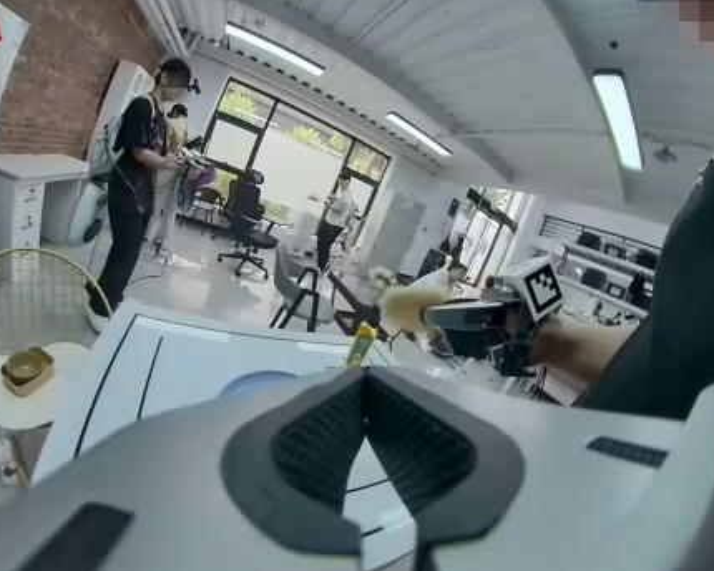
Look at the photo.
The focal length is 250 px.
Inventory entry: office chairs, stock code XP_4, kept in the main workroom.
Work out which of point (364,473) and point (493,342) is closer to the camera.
Point (493,342).
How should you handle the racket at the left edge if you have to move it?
Grip it by the handle or the frame rather than pulling on the strings.
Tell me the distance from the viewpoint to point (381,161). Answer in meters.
4.359 m.
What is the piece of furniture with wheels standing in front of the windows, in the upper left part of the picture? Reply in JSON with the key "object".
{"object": "black office chair"}
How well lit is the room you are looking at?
The room is brightly lit, with daylight from the windows and lights on the ceiling.
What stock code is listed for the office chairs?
The stock code listed for the office chairs is XP_4.
